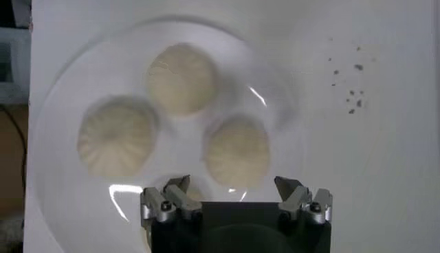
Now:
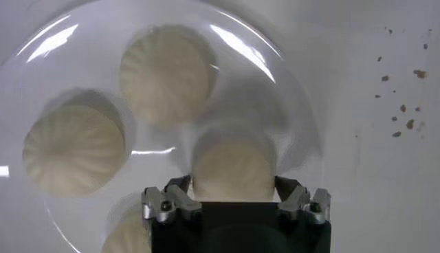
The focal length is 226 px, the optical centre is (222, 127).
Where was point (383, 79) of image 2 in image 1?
[335, 72]
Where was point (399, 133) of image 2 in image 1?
[353, 110]
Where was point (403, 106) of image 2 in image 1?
[351, 91]
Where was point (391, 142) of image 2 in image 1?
[348, 117]
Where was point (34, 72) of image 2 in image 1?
[83, 81]
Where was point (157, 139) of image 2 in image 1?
[177, 129]
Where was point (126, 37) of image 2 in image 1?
[151, 52]
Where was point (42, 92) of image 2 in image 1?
[88, 97]
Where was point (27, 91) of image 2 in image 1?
[77, 96]
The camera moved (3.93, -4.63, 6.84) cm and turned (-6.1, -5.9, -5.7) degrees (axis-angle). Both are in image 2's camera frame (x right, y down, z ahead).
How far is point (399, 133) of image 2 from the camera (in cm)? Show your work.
In image 1: (353, 110)
Lens distortion: small
With the camera's turn undone = (353, 110) rotated by (6.1, 5.9, 5.7) degrees = (390, 99)
Parallax in y = 99 - 133 = -34 px
Pixels from centre = 99 - 127 = -28 px
Depth = (focal length * move down - pixels from centre * move ahead) / parallax = (226 * (-4.63) - (-28) * 6.84) / (-34) = (-1046.38 - (-191.52)) / (-34) = -854.86 / (-34) = 25.1 cm
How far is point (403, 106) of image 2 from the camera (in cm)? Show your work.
In image 1: (351, 91)
Lens distortion: small
With the camera's turn undone = (351, 91) rotated by (6.1, 5.9, 5.7) degrees = (392, 78)
Parallax in y = 78 - 106 = -28 px
Pixels from centre = 78 - 127 = -49 px
Depth = (focal length * move down - pixels from centre * move ahead) / parallax = (226 * (-4.63) - (-49) * 6.84) / (-28) = (-1046.38 - (-335.16)) / (-28) = -711.22 / (-28) = 25.4 cm
